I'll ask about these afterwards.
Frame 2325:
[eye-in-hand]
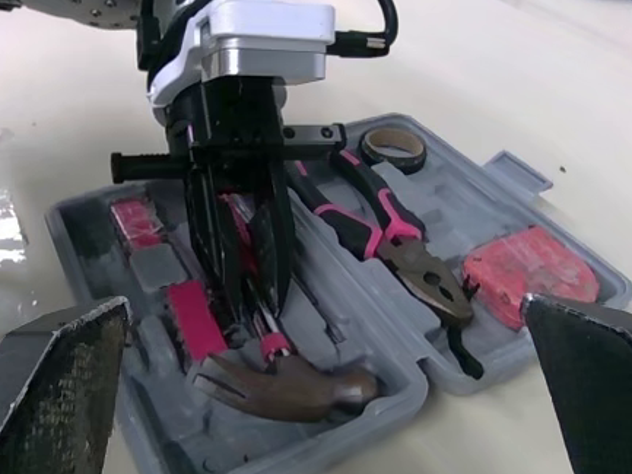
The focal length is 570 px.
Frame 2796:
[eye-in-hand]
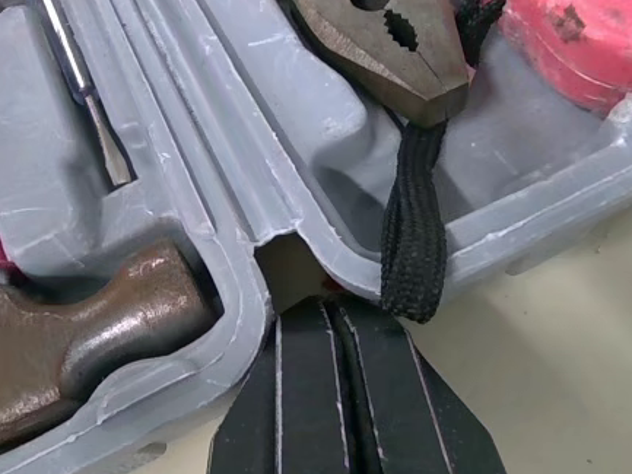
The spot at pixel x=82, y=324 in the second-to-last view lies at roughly 7.9 cm from the camera.
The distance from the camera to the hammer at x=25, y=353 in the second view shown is 8.9 cm.
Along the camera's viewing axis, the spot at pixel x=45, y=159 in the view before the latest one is 37.3 cm out.
